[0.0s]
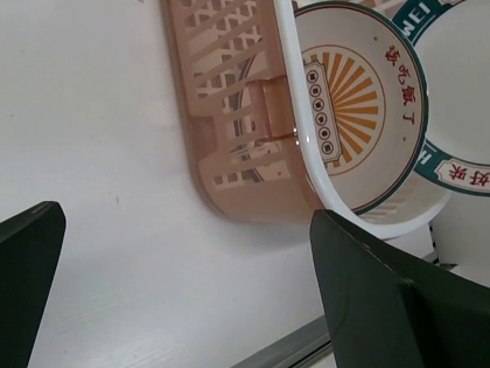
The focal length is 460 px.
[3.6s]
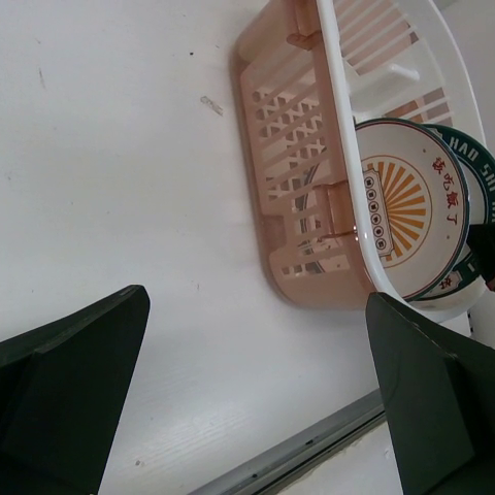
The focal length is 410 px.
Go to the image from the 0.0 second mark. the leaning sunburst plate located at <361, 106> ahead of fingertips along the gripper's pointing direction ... 0.217 m.
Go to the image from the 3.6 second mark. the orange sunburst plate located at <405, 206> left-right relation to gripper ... Right.
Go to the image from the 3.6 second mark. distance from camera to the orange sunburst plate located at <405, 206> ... 0.419 m.
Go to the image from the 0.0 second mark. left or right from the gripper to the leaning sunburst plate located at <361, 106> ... Right.
